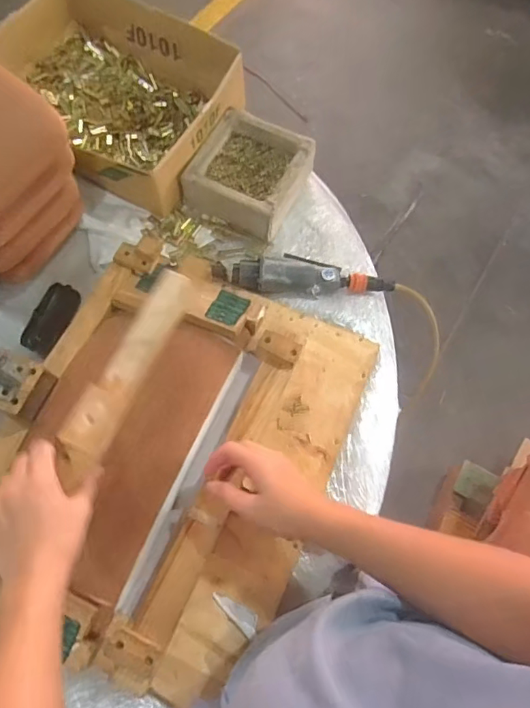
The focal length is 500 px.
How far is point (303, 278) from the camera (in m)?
0.761
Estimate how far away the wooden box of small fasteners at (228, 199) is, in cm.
82.0
